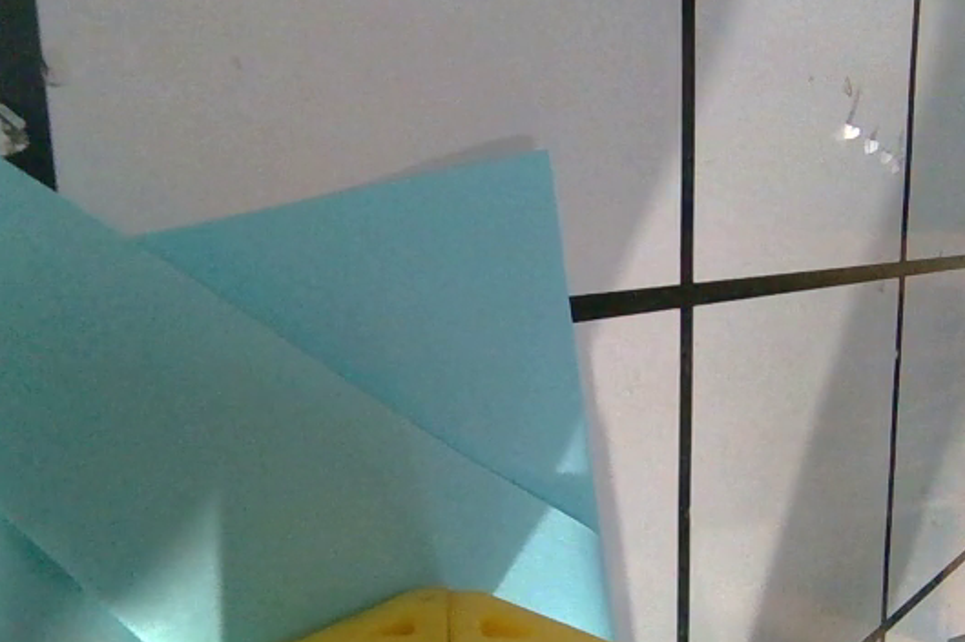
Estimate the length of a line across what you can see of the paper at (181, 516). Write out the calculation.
True span ≈ 3.2 cm
Edge pixels: (121, 619), (284, 340)
Span in pixels = √((284 − 121)² + (619 − 340)²) = 323 px
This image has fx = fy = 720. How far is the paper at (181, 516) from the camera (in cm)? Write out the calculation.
Depth = focal length × true span / span in pixels = 720 × 3.2 / 323 = 7.1 cm
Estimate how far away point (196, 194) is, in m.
0.070
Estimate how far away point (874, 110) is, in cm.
16.6
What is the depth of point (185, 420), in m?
0.072
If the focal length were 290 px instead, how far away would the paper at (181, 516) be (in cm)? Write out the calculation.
Depth = focal length × true span / span in pixels = 290 × 3.2 / 323 = 2.9 cm
